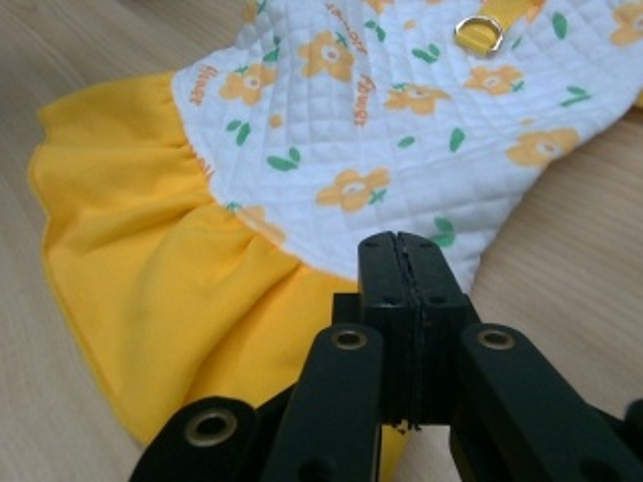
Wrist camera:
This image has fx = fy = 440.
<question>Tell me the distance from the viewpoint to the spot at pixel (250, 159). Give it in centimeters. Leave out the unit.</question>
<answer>19.3</answer>
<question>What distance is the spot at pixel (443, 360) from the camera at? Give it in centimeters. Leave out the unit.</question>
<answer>7.6</answer>
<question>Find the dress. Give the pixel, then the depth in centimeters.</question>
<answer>(364, 131), 18.7 centimetres</answer>
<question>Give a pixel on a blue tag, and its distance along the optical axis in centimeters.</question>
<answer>no blue tag visible</answer>
